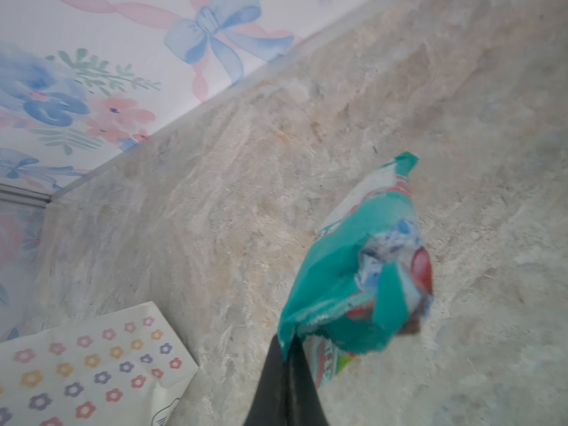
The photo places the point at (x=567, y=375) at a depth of 15.4 cm.
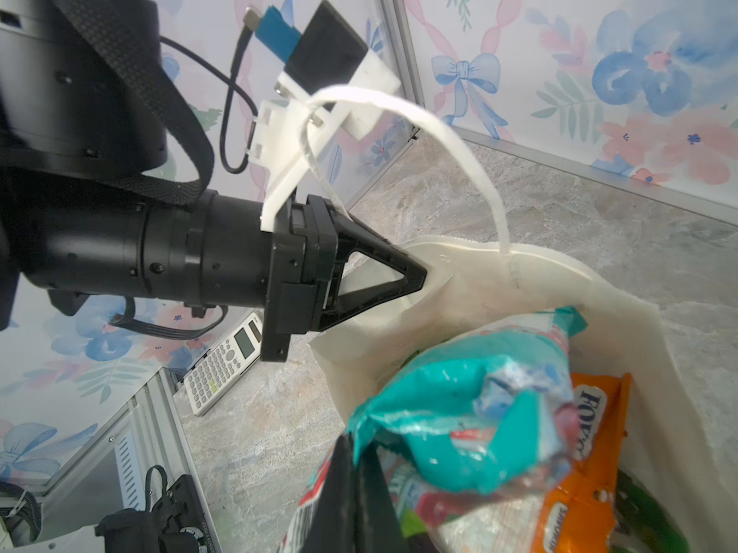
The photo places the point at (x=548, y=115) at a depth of 49.4 cm.
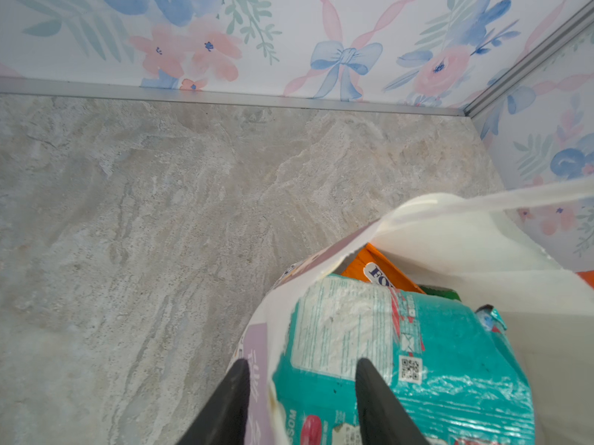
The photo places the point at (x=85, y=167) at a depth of 31.4 cm.
